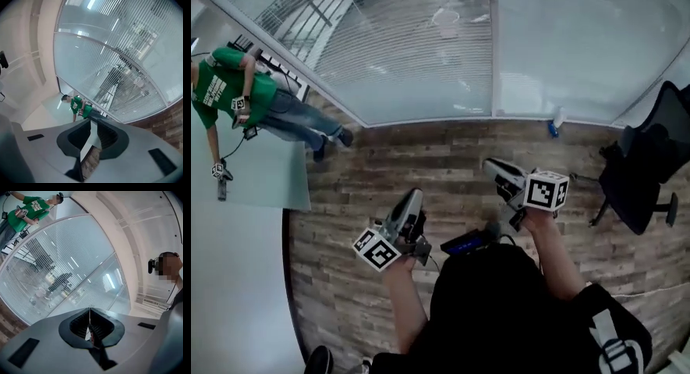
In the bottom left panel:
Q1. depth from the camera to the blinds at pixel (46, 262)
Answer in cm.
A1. 54 cm

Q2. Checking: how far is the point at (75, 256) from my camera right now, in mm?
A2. 730 mm

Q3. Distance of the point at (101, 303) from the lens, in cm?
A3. 113 cm

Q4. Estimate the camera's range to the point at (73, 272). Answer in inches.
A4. 30 in

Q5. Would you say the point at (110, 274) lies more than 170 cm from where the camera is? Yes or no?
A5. no

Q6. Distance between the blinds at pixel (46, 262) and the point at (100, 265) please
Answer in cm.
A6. 86 cm

